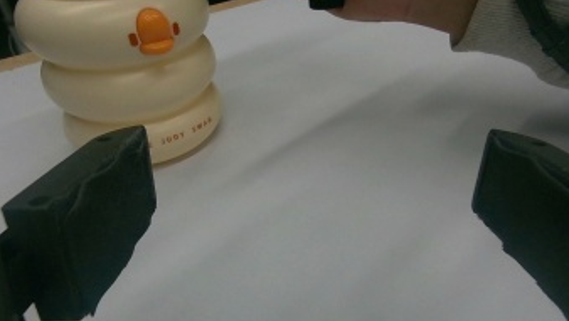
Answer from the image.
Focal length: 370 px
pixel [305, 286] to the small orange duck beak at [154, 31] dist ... 0.142 m
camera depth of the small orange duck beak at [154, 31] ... 0.180 m
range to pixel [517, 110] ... 0.283 m
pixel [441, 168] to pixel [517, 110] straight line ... 0.112 m
